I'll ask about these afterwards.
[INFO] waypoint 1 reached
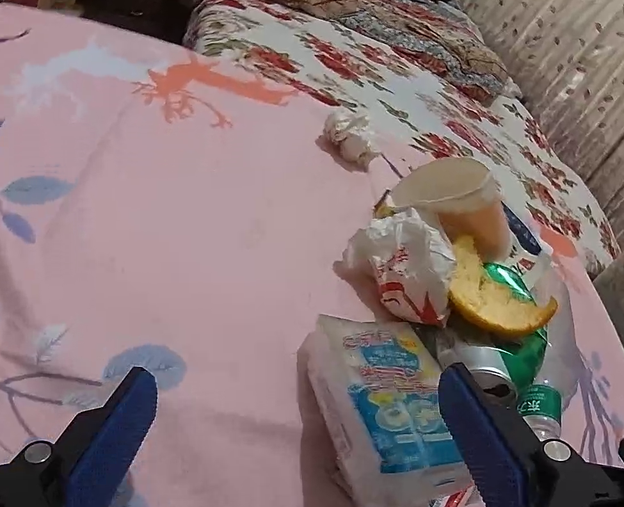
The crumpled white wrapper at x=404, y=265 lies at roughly 0.25 metres from the camera.
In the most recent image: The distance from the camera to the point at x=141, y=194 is 0.24 metres.
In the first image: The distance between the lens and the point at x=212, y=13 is 0.83 metres.
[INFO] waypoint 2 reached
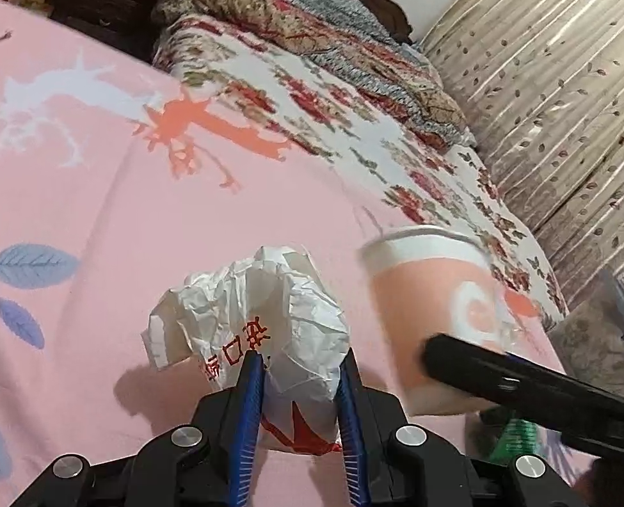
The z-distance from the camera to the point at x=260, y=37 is 1.14 metres.
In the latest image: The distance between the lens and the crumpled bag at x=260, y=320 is 0.13 metres.
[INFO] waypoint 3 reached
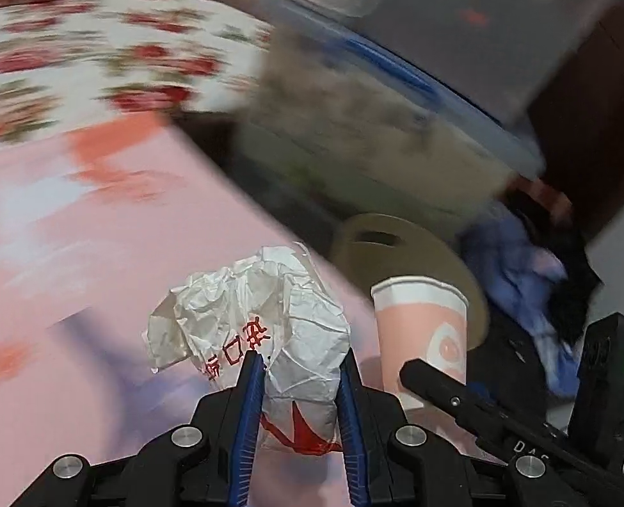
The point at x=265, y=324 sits 0.13 metres from the camera.
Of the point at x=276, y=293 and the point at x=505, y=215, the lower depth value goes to the point at x=276, y=293.
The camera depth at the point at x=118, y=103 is 0.57 metres.
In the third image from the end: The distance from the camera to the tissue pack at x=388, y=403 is 0.15 metres.
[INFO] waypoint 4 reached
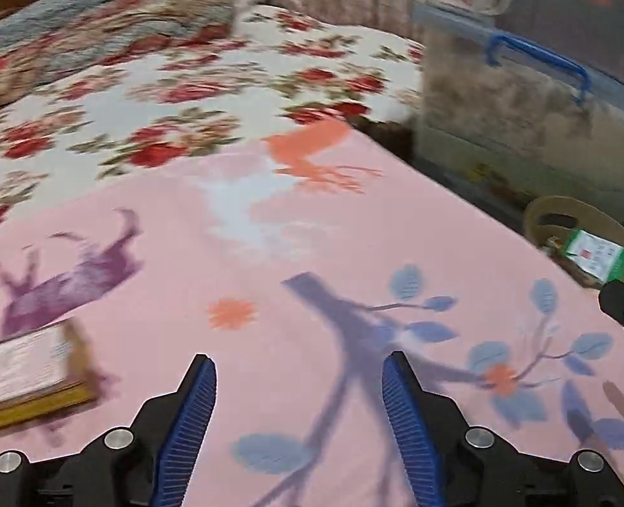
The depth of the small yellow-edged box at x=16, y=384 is 0.19 metres.
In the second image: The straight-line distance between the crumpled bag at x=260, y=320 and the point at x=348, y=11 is 2.09 metres.
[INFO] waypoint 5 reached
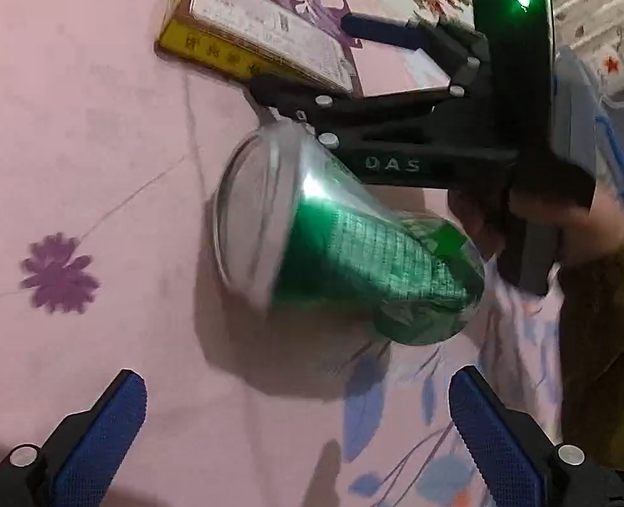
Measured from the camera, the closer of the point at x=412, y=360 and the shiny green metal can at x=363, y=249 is the shiny green metal can at x=363, y=249.
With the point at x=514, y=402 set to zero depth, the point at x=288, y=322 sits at -0.13 metres.
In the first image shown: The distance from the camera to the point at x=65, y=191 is 0.21 metres.
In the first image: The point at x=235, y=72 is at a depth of 0.45 metres.
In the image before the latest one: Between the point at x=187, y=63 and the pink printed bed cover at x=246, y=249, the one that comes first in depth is the pink printed bed cover at x=246, y=249.
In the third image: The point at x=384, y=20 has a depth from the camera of 0.50 metres.
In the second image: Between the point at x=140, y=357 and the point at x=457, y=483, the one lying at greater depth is the point at x=140, y=357.
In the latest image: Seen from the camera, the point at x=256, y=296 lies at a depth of 0.12 metres.
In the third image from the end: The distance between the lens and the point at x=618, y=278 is 0.87 metres.
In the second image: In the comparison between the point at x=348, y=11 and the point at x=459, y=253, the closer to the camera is the point at x=459, y=253.
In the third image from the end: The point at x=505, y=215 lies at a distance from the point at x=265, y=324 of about 0.79 metres.
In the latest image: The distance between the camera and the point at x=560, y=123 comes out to 0.13 metres.
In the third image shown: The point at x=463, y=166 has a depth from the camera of 0.50 metres.
